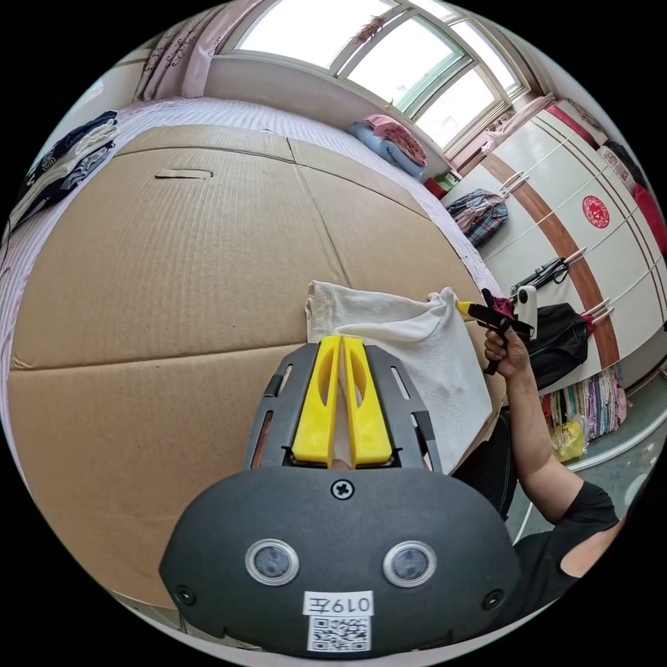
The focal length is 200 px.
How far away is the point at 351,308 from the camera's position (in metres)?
0.28

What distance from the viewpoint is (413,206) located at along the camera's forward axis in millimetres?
818

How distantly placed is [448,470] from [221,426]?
34.5cm

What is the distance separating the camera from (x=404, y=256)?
0.49 metres

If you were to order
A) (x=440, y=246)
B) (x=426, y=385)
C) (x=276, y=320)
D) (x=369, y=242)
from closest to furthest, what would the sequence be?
(x=276, y=320)
(x=426, y=385)
(x=369, y=242)
(x=440, y=246)

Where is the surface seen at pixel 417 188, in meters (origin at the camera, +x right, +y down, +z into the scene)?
(0.693, -1.277, 1.305)

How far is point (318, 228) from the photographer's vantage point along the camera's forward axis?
13.98 inches

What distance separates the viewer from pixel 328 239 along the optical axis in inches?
14.01

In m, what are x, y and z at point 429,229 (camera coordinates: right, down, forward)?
(0.431, -0.503, 0.771)

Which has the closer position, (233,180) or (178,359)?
(178,359)

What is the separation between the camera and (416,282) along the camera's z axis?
18.00 inches

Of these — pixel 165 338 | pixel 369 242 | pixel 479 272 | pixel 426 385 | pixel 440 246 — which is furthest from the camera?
pixel 479 272

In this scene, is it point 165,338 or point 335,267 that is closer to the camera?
point 165,338

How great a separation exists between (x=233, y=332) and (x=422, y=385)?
28.0cm

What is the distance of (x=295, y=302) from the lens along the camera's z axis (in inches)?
10.23

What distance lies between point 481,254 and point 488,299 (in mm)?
1659

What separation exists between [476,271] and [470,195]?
1.68 metres

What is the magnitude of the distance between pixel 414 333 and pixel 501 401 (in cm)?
52.3

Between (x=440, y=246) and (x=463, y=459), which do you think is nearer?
(x=463, y=459)

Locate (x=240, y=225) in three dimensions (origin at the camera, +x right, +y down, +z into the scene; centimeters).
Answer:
(-15.6, -18.2, 26.4)

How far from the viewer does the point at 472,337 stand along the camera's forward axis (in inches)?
20.52

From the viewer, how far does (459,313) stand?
1.445 feet

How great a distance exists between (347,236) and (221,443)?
1.376 ft
